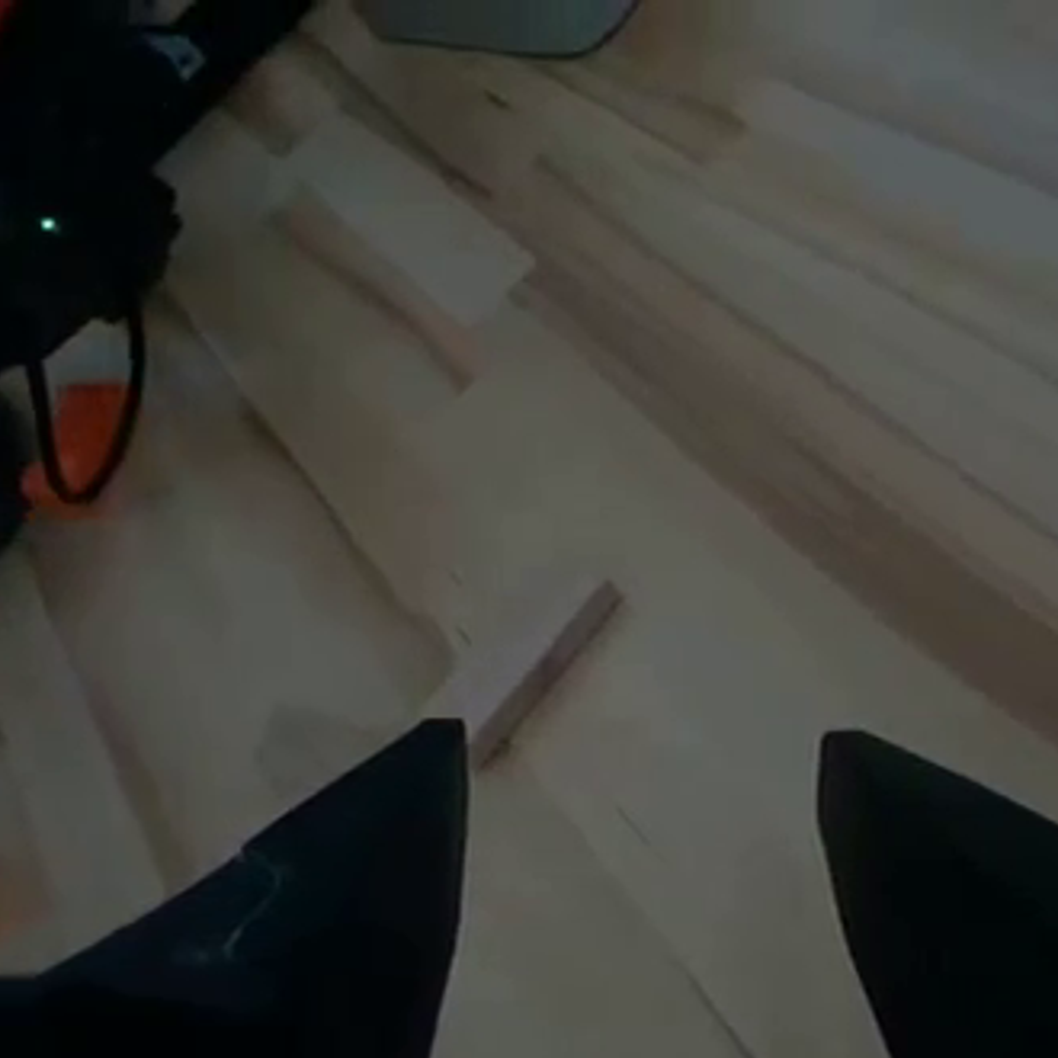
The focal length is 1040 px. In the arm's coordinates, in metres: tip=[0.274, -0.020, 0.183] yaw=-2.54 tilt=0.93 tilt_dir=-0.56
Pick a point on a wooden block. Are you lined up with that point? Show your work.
Wooden block: at (508, 671)
Going straight down, the gripper lands at: (959, 960)
Offset right in the picture ≈ -0.127 m
Offset up in the picture ≈ 0.097 m
Picture right, in the arm's axes = (cos(yaw), sin(yaw)) = (cos(-2.54), sin(-2.54)) = (-0.824, -0.566)
Picture up, in the arm's axes = (-sin(yaw), cos(yaw)) = (0.566, -0.824)
Move = offset right × picture right + offset up × picture up = -0.127 × (-0.824, -0.566) + 0.097 × (0.566, -0.824) = (0.160, -0.008) m
New position = tip + move = (0.274, -0.020) + (0.160, -0.008) = (0.434, -0.028) m
Length of the move = √(0.160² + (-0.008)²) = 0.160 m
Lined up (within 0.02 m)? 0.160 ≥ 0.02, so no
